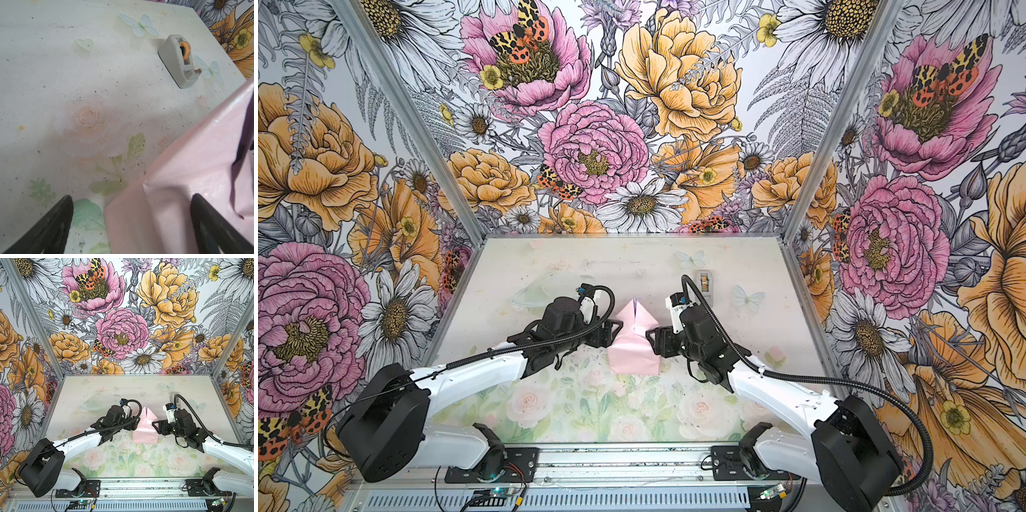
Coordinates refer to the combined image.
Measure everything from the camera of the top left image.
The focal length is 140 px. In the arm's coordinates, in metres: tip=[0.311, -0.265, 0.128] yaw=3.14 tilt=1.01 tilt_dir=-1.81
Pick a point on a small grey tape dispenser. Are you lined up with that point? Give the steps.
Small grey tape dispenser: at (180, 59)
Where the gripper would land if it went straight down: (100, 205)
Gap right in the image ≈ 0.151 m
Gap up in the image ≈ 0.278 m
Image right, in the arm's axes = (cos(yaw), sin(yaw)) = (cos(3.14), sin(3.14)) = (-1.000, 0.002)
Image up, in the arm's axes = (-sin(yaw), cos(yaw)) = (-0.002, -1.000)
Move = gap right * image right + gap up * image up = 0.151 * (-1.000, 0.002) + 0.278 * (-0.002, -1.000) = (-0.152, -0.278) m
New position = tip + move = (0.311, -0.265) + (-0.152, -0.278) = (0.159, -0.543) m
Distance to move = sqrt((-0.152)^2 + (-0.278)^2) = 0.317 m
Lined up (within 0.02 m)? 0.317 >= 0.02, so no
